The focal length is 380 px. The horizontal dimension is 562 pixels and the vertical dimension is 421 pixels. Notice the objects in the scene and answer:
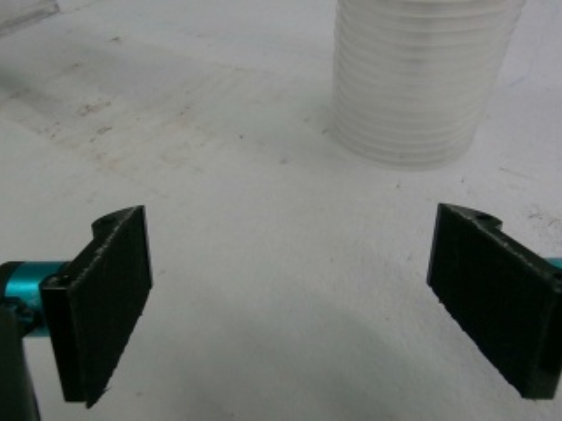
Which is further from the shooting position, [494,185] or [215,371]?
[494,185]

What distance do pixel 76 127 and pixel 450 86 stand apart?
0.200 meters

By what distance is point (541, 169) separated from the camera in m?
0.182

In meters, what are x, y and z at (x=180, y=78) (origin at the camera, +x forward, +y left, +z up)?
(0.257, 0.070, 0.091)

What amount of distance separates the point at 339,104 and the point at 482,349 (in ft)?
0.421

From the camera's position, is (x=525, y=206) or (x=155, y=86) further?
(x=155, y=86)

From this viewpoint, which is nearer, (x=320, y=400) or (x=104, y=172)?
(x=320, y=400)

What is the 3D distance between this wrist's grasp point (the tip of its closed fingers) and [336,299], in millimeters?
40

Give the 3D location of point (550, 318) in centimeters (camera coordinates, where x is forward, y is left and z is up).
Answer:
(6.9, -4.6, -1.9)

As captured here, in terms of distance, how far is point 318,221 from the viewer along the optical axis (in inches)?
6.37

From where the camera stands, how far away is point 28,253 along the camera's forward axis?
6.01 inches

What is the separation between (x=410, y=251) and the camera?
0.494 ft

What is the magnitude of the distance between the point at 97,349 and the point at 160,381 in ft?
0.180

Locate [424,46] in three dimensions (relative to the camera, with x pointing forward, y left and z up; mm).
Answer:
(144, -52, 60)

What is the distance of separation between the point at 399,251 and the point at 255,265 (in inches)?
2.18

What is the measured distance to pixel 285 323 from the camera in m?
0.130

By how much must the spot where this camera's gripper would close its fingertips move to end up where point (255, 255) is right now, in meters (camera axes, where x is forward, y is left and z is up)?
(0.038, 0.009, -0.011)

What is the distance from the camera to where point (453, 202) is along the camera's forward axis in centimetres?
16.8

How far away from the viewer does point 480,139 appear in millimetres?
198

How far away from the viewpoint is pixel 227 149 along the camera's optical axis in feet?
0.647

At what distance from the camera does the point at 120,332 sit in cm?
7.9

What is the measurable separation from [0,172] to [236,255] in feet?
0.470

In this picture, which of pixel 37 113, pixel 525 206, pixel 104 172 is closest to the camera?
pixel 525 206

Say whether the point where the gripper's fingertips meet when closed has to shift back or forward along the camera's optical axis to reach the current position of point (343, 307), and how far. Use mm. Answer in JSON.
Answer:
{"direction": "forward", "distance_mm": 22}

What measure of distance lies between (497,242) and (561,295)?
0.60 inches

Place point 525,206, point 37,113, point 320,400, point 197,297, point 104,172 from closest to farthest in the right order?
point 320,400, point 197,297, point 525,206, point 104,172, point 37,113

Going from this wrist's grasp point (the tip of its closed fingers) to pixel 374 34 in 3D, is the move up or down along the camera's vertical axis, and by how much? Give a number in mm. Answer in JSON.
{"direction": "up", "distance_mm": 75}
